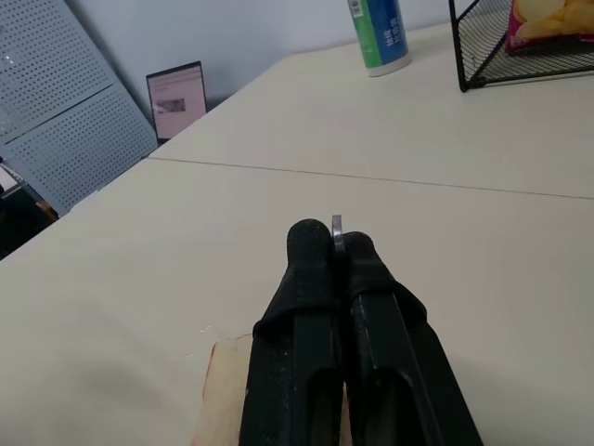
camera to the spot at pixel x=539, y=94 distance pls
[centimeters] 30.2 cm
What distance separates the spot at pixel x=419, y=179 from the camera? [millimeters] 277 mm
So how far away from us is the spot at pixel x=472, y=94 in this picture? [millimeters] 347 mm
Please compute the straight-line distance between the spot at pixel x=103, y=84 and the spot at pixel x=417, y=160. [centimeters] 137.0 cm
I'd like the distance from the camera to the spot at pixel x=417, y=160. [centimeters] 29.9 cm
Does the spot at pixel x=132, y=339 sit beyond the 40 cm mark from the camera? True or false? false
